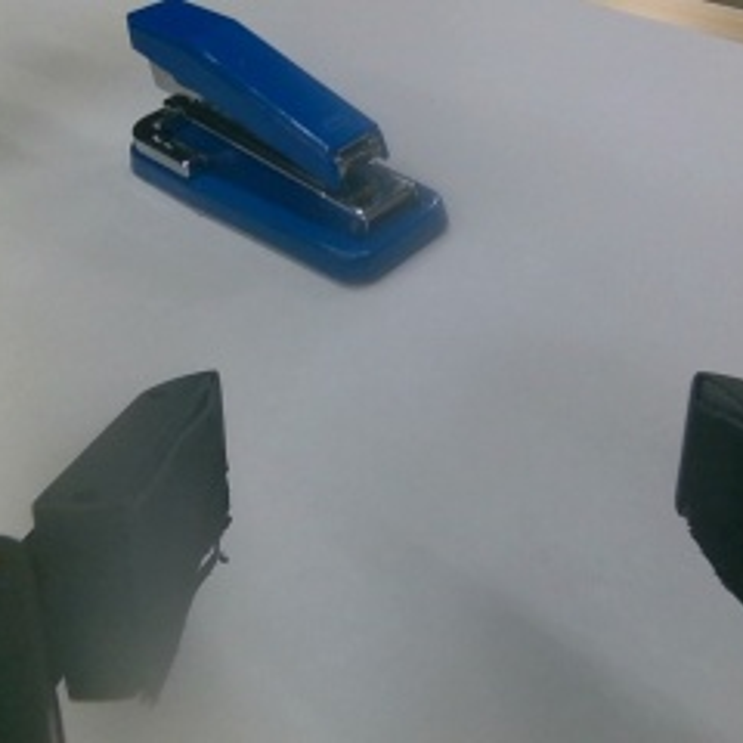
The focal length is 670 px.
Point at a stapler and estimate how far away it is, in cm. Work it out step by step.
Pixel: (255, 147)
Edge pixels: (229, 220), (311, 78)
Size in the image = sqrt((311 - 229)^2 + (220 - 78)^2) = 164 px
Physical size: about 5.6 cm
Depth = focal length * physical size / size in the image = 670 * 5.6 / 164 = 22.9 cm
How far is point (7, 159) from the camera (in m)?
0.286
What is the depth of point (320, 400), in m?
0.186
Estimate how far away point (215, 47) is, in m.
0.224
